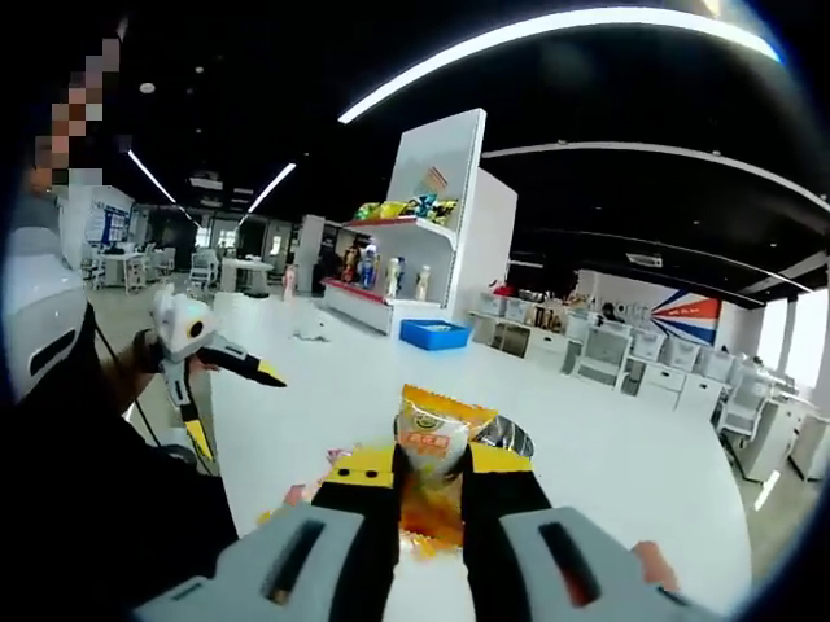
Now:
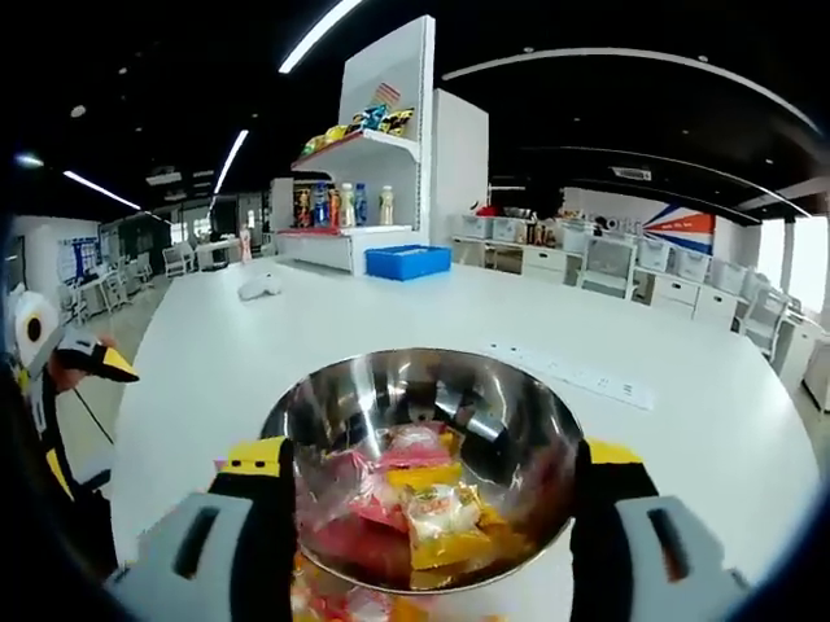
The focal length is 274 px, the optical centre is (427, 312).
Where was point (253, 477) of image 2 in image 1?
on the gripper
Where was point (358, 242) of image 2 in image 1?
[397, 312]
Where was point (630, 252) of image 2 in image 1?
[626, 342]
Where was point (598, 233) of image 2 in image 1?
[599, 323]
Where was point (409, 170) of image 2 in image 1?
[445, 255]
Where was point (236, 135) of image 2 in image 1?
[283, 166]
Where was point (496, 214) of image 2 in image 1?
[510, 294]
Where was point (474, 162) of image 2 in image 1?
[498, 241]
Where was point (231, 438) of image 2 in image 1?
[331, 440]
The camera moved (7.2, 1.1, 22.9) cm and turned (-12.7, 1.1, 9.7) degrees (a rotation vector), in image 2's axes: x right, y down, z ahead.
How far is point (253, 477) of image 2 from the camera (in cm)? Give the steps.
Same point in image 1: it moves with the camera, so can't triangulate
Depth by eye ≈ 6.0 cm
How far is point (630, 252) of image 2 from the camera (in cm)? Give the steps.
Same point in image 1: (626, 342)
Lens distortion: too large to triangulate
Depth by eye ≈ 156.8 cm
